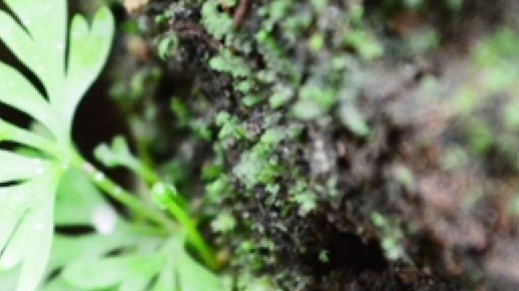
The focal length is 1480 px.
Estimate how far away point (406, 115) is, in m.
0.091
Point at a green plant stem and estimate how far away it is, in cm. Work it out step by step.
Pixel: (152, 208)
Endpoints: (75, 153), (217, 261)
Size in the image = √((217 − 75)² + (261 − 153)²) = 178 px
Actual size ≈ 1.4 cm
Depth = focal length × actual size ÷ size in the image = 1480 × 1.4 ÷ 178 = 11.6 cm
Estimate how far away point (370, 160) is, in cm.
9.5
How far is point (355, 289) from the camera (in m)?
0.108
